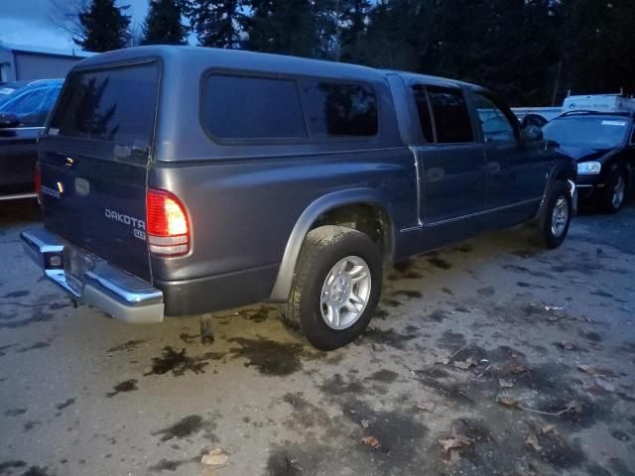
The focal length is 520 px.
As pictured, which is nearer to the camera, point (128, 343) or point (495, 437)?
point (495, 437)

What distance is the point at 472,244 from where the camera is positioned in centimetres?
638

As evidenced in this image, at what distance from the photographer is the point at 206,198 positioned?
2744 mm

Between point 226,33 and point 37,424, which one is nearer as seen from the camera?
point 37,424

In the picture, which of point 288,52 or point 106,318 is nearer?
point 106,318

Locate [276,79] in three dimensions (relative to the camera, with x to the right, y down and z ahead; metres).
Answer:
(-0.25, -0.97, 3.18)

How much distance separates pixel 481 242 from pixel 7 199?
6.06 meters

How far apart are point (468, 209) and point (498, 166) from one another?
66 centimetres

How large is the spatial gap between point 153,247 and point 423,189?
2255 mm

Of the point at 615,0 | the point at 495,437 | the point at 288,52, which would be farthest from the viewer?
the point at 288,52

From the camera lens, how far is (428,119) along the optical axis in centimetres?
424

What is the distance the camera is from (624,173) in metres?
8.80

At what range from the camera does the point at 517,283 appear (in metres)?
5.11

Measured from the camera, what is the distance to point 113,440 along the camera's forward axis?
2654 mm

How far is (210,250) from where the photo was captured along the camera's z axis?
2830 millimetres

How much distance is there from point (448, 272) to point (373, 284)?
1831 mm

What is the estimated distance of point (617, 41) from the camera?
20.1 metres

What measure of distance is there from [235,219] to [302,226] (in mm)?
496

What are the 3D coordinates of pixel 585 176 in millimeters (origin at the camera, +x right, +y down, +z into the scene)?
(4271, -987, 8234)

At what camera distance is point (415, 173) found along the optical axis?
4.03 meters

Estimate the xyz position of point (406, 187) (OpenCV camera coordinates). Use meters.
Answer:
(0.68, -0.38, 3.97)

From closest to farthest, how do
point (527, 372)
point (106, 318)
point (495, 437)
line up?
point (495, 437)
point (527, 372)
point (106, 318)

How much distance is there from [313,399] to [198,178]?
4.73 ft
